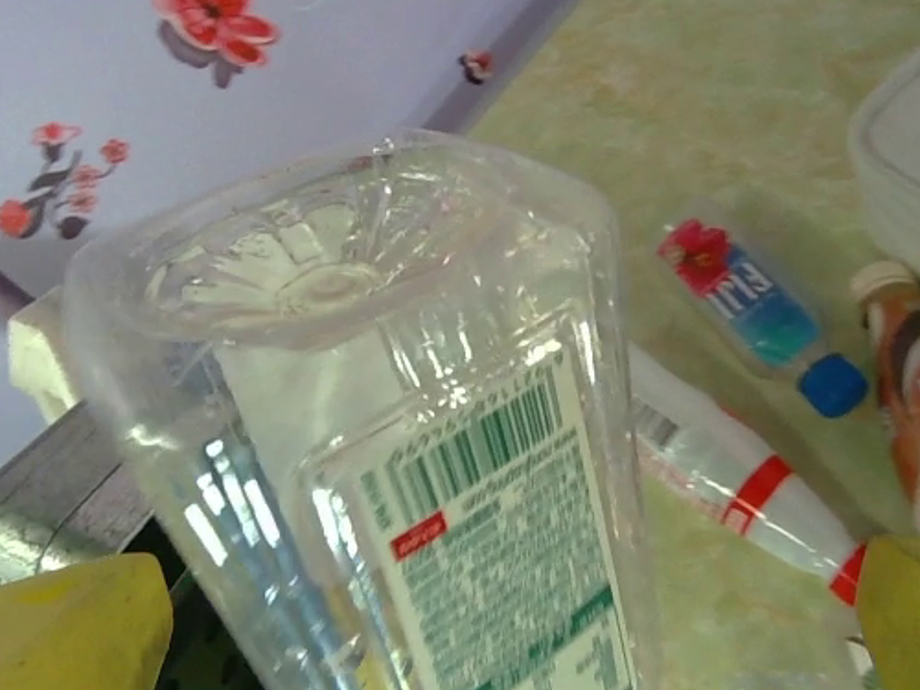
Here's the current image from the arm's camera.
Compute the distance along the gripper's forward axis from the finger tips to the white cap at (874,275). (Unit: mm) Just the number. 310
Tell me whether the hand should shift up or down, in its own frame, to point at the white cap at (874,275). down
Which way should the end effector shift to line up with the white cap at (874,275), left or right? right
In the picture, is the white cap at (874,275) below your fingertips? no
